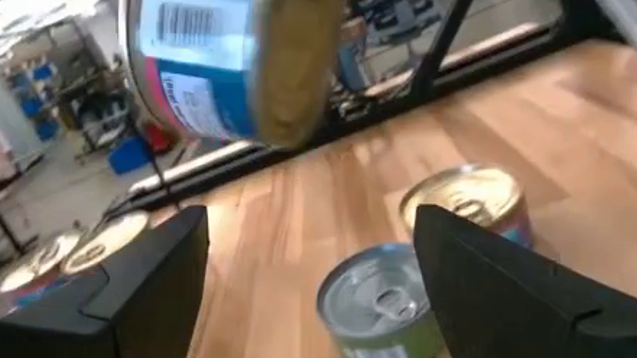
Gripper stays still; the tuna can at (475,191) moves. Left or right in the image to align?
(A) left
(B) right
A
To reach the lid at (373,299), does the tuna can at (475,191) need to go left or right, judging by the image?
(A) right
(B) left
B
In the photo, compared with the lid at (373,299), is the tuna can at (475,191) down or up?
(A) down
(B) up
B
